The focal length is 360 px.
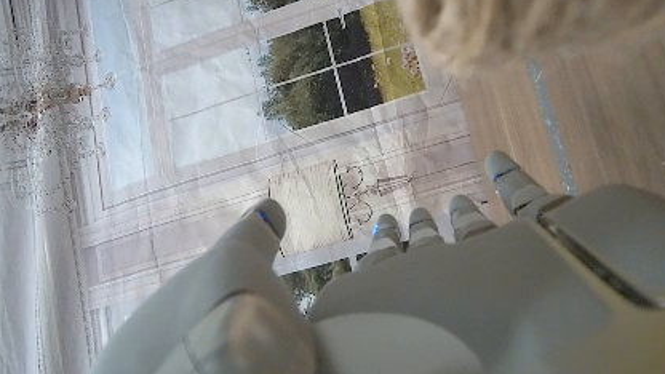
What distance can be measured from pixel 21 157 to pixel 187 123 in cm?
32.1

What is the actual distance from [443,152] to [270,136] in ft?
0.87

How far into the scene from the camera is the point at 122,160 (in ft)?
1.99

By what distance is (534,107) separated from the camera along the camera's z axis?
268 mm

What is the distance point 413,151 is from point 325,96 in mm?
155

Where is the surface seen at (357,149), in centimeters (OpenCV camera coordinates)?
(3.9, -5.3, 53.2)

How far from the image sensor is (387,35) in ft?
1.75

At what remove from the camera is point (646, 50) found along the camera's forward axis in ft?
0.47

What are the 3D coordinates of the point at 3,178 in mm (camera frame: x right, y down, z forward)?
(-570, -17, 645)

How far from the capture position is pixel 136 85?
0.61 metres

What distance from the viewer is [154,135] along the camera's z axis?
1.950 feet

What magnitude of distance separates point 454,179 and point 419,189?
0.05 m

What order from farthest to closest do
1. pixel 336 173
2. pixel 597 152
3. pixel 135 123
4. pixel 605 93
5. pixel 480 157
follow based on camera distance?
1. pixel 135 123
2. pixel 336 173
3. pixel 480 157
4. pixel 597 152
5. pixel 605 93

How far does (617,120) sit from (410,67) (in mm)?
378

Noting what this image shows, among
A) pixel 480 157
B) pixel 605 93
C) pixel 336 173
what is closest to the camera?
pixel 605 93

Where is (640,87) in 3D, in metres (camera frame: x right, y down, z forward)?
(0.139, -0.042, 0.152)

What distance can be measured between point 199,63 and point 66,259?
1.198 ft

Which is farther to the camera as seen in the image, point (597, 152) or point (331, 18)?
point (331, 18)

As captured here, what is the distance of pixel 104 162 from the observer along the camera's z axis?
24.18 inches

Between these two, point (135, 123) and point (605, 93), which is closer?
point (605, 93)

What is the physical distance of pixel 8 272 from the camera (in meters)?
0.63

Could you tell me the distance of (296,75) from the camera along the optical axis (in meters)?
0.55

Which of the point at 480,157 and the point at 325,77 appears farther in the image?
the point at 325,77
